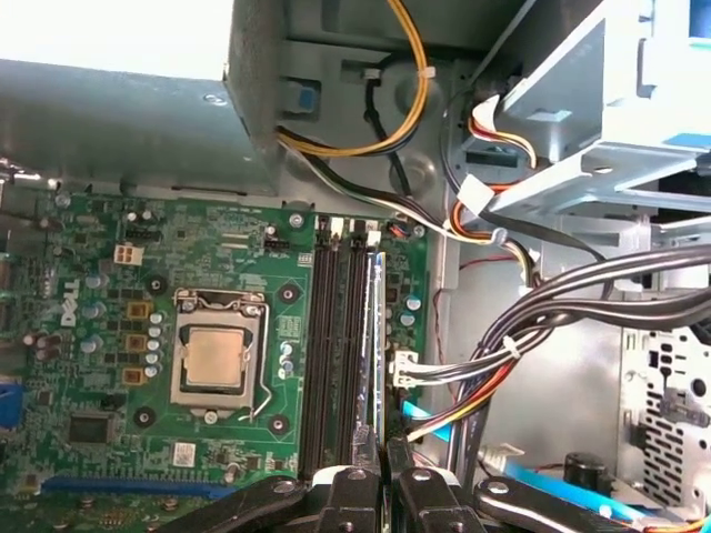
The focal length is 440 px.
### If I drew a straight line from point (221, 373) to the green motherboard seen at (101, 222), how long would it be? Measure in metres.
0.111 meters.

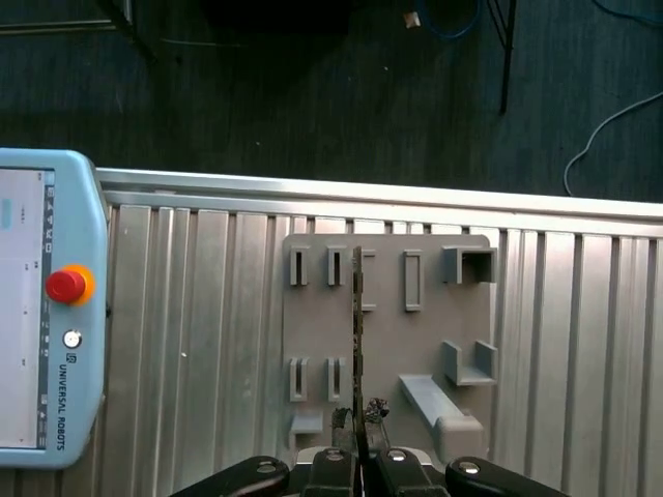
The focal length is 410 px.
### If I drew a straight line from the ribbed desk seen at (186, 342) to point (127, 433), how long would it be? Measure in metres.
0.110 meters.

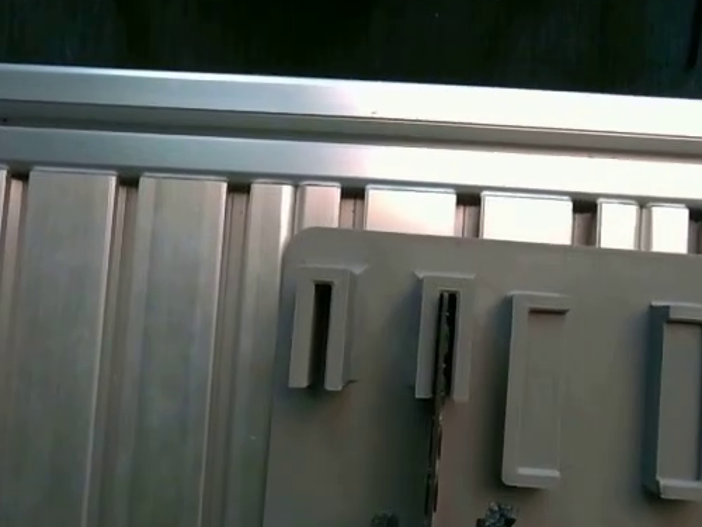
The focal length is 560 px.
### If I drew a straight line from point (111, 395) to point (280, 158), how long would it be? Measure in metres.
0.098 meters.

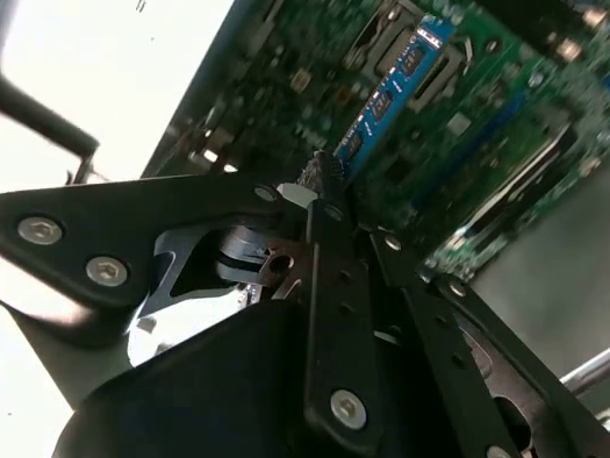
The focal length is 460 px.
### If I drew a straight line from point (438, 264) to the green motherboard seen at (489, 81), how long would it be? Measure in metres.
0.154 meters.

